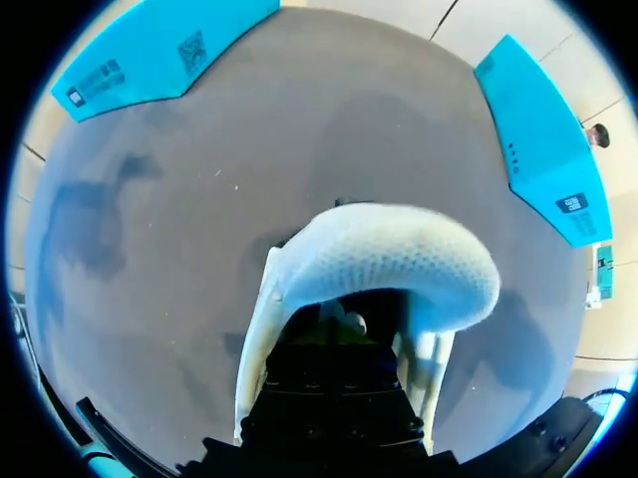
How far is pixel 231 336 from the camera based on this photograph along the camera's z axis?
0.126 m

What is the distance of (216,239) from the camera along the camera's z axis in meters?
0.133

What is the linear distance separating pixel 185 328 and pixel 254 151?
0.146m

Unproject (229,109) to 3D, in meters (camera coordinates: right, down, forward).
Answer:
(-0.095, -0.126, 0.147)

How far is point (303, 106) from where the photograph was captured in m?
0.159

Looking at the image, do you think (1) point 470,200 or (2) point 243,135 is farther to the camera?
(1) point 470,200

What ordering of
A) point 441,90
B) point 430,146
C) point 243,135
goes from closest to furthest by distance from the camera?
point 243,135 < point 430,146 < point 441,90

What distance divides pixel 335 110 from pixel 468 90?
0.847ft

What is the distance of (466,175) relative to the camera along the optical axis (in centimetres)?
18.0

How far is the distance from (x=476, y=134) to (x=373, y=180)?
7.13 inches

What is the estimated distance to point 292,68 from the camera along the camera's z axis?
6.47 inches

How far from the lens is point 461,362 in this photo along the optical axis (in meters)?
0.152

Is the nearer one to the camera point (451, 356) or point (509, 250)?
point (451, 356)

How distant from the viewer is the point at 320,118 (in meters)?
0.159

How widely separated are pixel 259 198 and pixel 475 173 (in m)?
0.218

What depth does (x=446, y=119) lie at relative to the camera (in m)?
0.188

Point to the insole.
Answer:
[389, 263]

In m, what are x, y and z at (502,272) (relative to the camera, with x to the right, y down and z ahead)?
(0.187, 0.030, 0.174)
